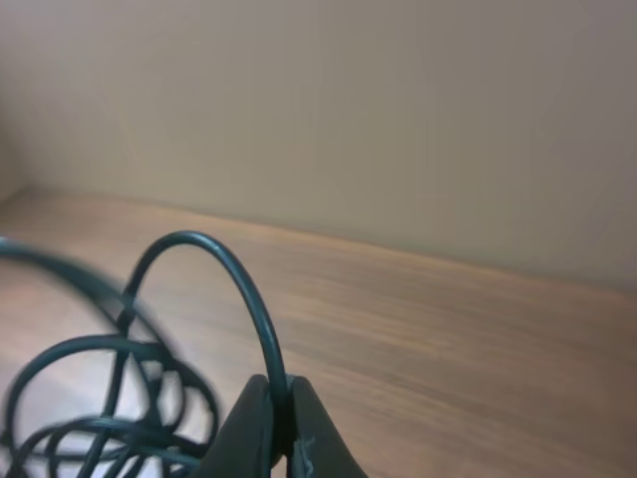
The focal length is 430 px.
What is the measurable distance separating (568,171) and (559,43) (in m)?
0.147

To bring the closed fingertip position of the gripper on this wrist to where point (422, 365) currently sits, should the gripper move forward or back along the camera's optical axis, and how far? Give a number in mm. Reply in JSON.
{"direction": "forward", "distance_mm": 408}

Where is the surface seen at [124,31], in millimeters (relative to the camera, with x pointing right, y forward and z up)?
(-300, 636, 321)

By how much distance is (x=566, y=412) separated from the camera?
1.473ft

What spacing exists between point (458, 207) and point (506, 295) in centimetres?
13.0

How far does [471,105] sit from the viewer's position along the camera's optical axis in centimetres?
52.2

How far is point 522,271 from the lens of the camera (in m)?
0.616

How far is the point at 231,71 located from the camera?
2.005 ft

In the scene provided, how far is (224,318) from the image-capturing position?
1.914ft

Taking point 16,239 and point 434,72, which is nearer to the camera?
point 434,72

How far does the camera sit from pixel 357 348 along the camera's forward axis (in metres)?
0.529

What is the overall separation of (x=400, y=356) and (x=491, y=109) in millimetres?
307

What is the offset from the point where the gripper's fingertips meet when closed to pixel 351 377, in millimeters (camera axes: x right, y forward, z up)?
(45, 402, -124)

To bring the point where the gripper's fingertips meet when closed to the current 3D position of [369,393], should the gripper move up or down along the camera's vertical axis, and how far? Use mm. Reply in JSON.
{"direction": "down", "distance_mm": 135}

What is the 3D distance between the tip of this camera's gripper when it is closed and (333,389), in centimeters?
41.3

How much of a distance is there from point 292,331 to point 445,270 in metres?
0.237

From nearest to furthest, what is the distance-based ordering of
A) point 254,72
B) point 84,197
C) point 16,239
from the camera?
point 254,72, point 16,239, point 84,197

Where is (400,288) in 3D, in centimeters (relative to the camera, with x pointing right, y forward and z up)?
(11.1, 60.6, -6.9)

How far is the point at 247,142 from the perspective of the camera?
67.6 centimetres

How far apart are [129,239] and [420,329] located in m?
0.521

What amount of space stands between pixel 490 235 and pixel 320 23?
1.180 feet

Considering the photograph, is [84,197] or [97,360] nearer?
[97,360]

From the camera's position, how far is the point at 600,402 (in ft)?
1.494

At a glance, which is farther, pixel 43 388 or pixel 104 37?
pixel 104 37

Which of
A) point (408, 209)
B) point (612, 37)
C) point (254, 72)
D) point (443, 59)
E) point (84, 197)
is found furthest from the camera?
point (84, 197)

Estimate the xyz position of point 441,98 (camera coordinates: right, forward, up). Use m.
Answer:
(0.146, 0.530, 0.168)

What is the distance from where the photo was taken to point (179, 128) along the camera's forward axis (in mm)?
709
